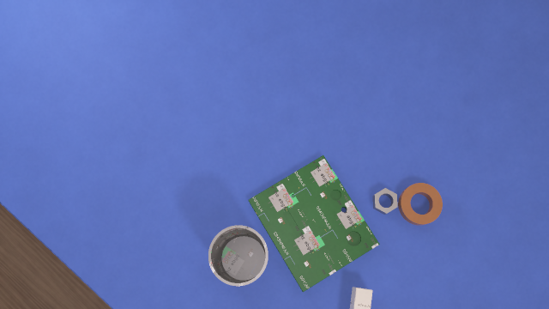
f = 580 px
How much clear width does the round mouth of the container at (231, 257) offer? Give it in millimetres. roughly 66 mm
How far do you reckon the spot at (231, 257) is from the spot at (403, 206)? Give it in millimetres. roughly 256 mm
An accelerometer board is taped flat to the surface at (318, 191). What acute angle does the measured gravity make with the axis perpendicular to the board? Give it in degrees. roughly 0 deg
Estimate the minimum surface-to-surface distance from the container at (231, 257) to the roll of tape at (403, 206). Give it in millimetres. roughly 201 mm
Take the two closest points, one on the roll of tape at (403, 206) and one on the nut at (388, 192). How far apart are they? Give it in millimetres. roughly 5 mm
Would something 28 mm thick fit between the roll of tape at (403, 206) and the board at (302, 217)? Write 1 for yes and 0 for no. 1
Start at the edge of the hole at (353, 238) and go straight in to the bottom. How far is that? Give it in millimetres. roughly 6 mm
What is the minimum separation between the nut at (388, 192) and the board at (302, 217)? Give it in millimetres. roughly 22 mm
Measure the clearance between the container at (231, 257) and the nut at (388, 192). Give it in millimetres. roughly 166 mm
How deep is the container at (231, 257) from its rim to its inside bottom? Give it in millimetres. roughly 123 mm
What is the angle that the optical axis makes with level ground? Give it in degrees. roughly 78 deg
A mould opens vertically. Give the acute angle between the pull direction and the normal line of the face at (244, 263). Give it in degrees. roughly 0 deg
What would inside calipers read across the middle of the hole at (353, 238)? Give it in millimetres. roughly 21 mm
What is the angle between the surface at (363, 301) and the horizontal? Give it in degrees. roughly 0 deg
